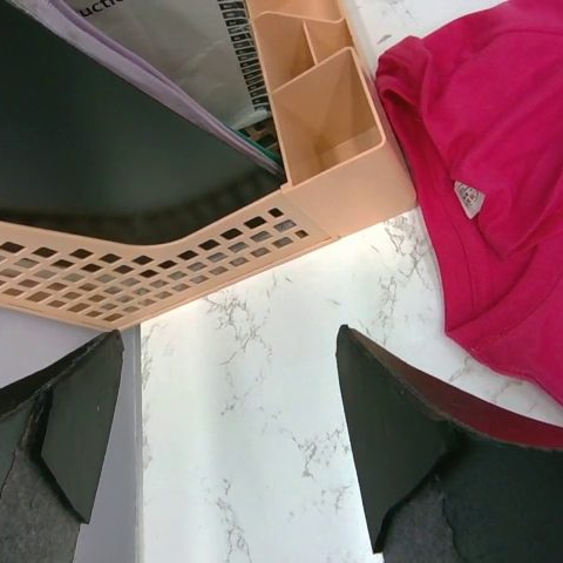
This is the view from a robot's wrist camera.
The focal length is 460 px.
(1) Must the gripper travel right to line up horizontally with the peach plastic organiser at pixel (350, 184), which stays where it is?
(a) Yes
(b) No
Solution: a
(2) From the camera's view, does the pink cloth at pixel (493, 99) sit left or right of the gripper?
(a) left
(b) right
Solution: b
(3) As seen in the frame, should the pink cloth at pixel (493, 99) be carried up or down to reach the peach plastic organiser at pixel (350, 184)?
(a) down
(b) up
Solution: a
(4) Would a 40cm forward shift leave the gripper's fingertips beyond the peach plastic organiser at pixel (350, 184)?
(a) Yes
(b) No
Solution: a
